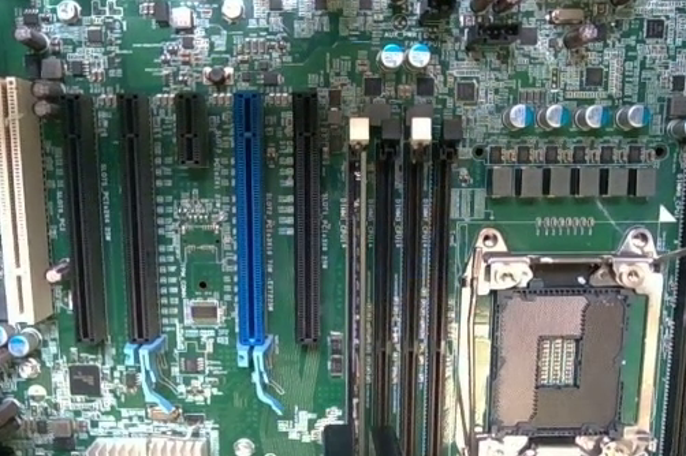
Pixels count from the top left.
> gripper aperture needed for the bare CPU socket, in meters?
Approximately 0.050 m.
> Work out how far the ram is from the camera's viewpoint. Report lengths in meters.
Approximately 0.203 m.
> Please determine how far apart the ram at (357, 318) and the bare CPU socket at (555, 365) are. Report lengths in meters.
Approximately 0.079 m.
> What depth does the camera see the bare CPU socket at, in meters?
Approximately 0.206 m.
